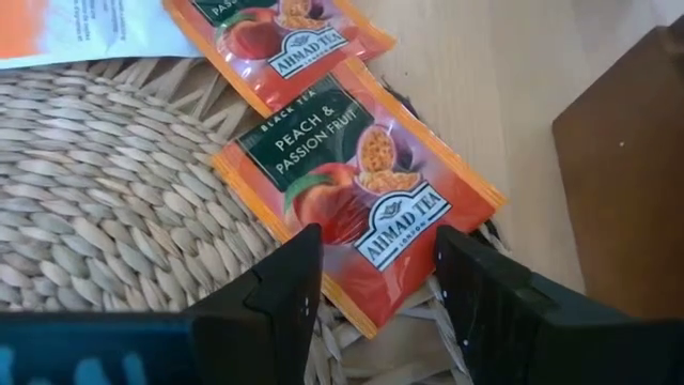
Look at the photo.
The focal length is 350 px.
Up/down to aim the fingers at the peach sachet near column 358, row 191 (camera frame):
up
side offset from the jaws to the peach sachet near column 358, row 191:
left 0.2 inches
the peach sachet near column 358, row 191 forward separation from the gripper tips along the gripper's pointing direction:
0.4 inches
